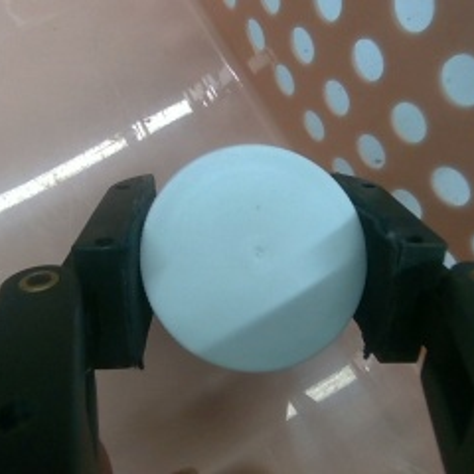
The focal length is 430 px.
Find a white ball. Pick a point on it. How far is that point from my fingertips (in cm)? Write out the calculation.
Where the fingertips would meet: pixel (238, 218), depth ≈ 10.8 cm
White ball: pixel (255, 259), depth ≈ 6.9 cm
Forward = object depth − fingertip depth = 6.9 − 10.8 = -3.9 cm
Right of the fingertips ≈ 0.1 cm
Down from the fingertips ≈ 0.8 cm
Total distance = √(forward² + right² + down²) = √((-3.9)² + 0.1² + 0.8²) = 4.0 cm
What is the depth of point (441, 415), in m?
0.060
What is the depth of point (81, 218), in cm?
12.8
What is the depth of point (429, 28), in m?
0.070
